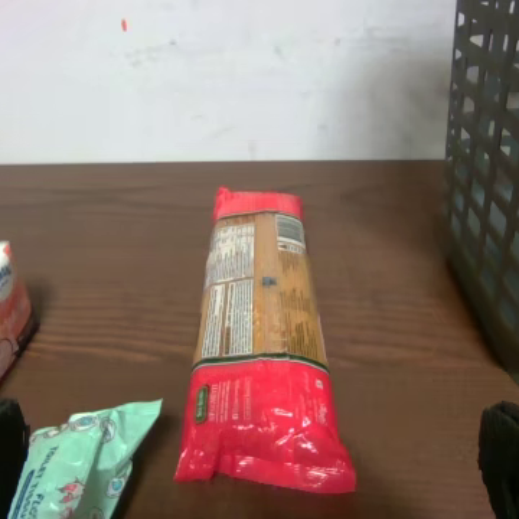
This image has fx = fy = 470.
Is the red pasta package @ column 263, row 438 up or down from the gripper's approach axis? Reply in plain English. To aim directly at the red pasta package @ column 263, row 438, the end effector must shift, in its own frame, down.
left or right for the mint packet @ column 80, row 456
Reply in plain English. The mint packet @ column 80, row 456 is positioned to the gripper's left.
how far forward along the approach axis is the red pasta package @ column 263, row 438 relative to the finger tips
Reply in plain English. Along where the gripper points, the separation between its tips and the red pasta package @ column 263, row 438 is 107 millimetres.
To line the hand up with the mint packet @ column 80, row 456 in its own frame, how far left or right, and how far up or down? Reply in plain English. The alignment correction needed for the mint packet @ column 80, row 456 in the gripper's own frame is 79 millimetres left and 105 millimetres down.
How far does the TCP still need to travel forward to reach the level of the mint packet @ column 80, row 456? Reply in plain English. Measured along the approach axis, the fingertips are short of the mint packet @ column 80, row 456 by 83 millimetres.
